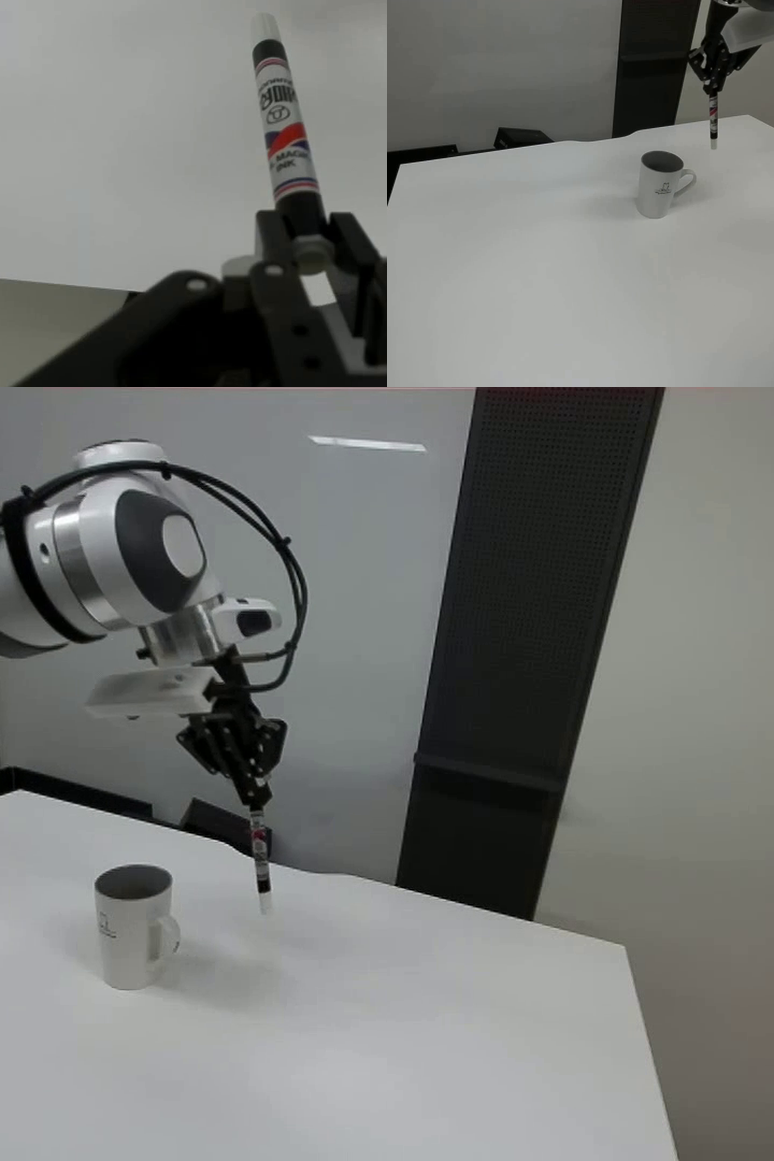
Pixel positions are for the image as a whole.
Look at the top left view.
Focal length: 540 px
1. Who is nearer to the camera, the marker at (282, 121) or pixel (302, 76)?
The marker at (282, 121).
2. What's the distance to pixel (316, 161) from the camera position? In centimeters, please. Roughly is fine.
Around 45 centimetres.
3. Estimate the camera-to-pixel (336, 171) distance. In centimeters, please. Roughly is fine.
Around 45 centimetres.
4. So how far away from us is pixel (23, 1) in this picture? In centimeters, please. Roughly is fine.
Around 42 centimetres.
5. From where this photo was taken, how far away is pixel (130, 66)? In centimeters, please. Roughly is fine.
Around 43 centimetres.
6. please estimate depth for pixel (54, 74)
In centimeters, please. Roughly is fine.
Around 46 centimetres.
